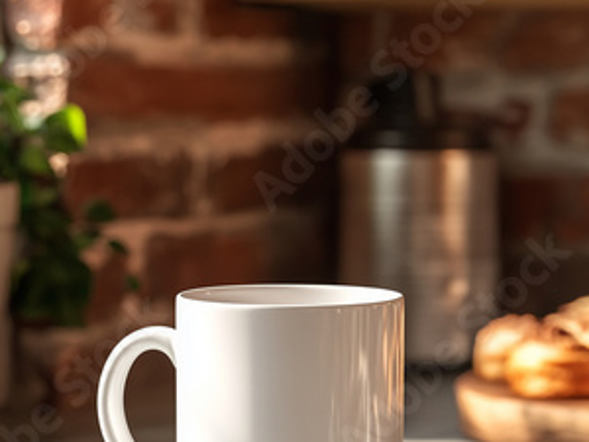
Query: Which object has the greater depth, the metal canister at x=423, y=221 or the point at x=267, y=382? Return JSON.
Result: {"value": "metal canister at x=423, y=221"}
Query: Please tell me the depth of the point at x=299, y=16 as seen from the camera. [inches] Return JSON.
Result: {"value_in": 61.9}
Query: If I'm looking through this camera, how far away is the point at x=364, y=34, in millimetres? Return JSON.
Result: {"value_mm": 1592}
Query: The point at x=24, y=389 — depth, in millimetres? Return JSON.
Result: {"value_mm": 1384}
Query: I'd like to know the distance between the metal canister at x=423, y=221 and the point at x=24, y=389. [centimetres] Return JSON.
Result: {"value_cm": 26.6}
